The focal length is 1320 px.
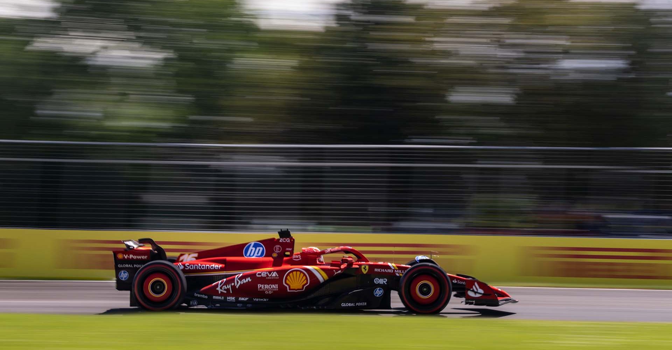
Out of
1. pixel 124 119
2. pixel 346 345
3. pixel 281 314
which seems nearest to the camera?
pixel 346 345

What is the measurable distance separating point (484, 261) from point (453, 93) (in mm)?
9742

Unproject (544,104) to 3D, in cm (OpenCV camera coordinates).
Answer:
(466, -158, 2952)

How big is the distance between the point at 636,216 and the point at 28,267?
947cm

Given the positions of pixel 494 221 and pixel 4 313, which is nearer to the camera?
pixel 4 313

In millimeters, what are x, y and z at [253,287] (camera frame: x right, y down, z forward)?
(-882, 1208, 14141)

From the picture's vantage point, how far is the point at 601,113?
29.5 meters

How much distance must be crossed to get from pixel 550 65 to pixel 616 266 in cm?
1028

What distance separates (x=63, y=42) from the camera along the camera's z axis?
3006 centimetres

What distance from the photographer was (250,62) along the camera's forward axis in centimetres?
3059

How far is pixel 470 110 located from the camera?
29562 mm

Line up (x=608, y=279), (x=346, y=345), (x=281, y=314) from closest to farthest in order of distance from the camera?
(x=346, y=345)
(x=281, y=314)
(x=608, y=279)

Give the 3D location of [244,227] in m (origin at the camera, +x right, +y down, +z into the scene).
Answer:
(-1.47, 0.84, 21.27)

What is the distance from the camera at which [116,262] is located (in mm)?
14641

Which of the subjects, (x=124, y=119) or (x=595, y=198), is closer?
(x=595, y=198)

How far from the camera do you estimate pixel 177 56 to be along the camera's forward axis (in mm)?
30375

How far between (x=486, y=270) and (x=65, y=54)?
13349 mm

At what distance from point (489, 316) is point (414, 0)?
57.5 ft

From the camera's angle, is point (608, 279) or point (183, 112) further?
point (183, 112)

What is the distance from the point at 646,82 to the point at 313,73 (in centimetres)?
752

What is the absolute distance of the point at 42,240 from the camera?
2080cm

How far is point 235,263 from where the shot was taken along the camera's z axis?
14672mm

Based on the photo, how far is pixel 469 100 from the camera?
97.3ft
